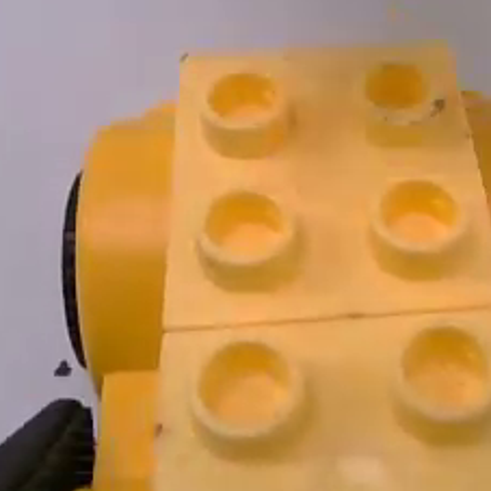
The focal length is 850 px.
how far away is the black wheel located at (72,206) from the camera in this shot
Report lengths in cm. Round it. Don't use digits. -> ten centimetres
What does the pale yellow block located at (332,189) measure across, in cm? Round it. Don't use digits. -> three centimetres
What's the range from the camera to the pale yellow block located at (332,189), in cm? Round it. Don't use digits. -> nine centimetres
